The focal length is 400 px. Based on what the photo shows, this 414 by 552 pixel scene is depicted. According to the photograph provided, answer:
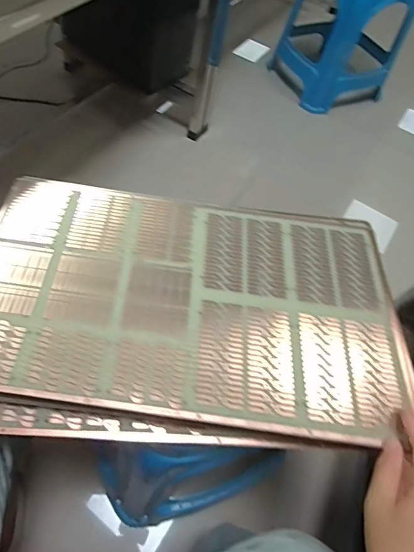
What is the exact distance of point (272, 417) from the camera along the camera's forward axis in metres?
0.400

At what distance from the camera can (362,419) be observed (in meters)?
0.412

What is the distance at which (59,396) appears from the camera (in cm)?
37.5

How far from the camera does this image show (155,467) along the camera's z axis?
1.589ft

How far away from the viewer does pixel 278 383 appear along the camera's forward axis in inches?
16.28

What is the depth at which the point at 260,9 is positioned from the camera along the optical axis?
1854 millimetres

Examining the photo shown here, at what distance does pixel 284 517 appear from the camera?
2.766 ft

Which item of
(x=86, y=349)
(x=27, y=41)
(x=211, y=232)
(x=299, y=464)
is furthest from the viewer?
(x=27, y=41)

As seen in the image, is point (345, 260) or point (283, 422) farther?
point (345, 260)

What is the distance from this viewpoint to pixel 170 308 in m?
0.428

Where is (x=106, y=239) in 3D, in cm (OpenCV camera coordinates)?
(-12.2, -4.7, 46.2)

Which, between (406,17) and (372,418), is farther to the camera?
(406,17)

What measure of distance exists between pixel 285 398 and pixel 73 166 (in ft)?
3.295

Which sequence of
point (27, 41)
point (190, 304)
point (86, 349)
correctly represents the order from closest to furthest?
point (86, 349) → point (190, 304) → point (27, 41)

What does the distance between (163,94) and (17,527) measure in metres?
1.145

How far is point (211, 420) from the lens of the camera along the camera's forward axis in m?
0.393

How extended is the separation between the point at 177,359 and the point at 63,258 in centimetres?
16.6

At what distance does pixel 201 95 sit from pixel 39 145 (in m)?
0.505

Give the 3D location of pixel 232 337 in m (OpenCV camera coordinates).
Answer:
(0.021, 0.056, 0.428)

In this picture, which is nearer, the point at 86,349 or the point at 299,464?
the point at 86,349

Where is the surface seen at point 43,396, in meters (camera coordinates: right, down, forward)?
(-0.152, 0.105, 0.372)

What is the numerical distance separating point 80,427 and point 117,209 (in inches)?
9.43

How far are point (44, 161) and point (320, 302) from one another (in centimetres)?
93.7
